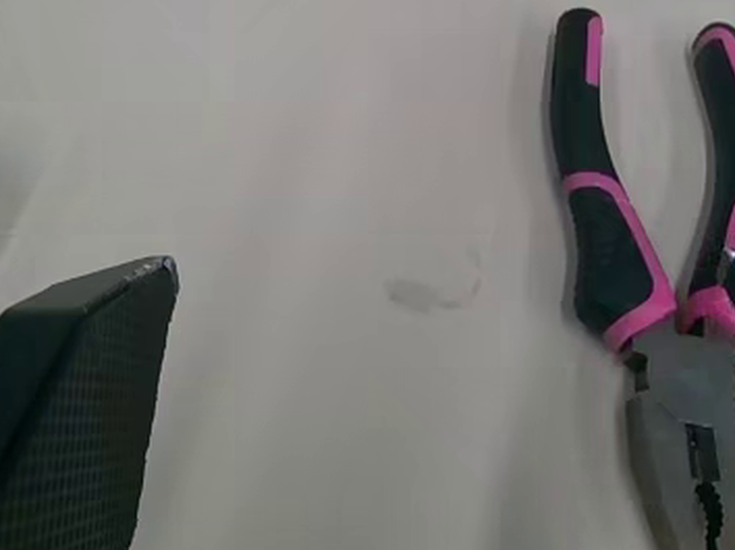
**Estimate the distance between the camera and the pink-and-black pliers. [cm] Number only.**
19.0

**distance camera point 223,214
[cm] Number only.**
20.7

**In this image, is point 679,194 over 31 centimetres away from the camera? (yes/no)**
no

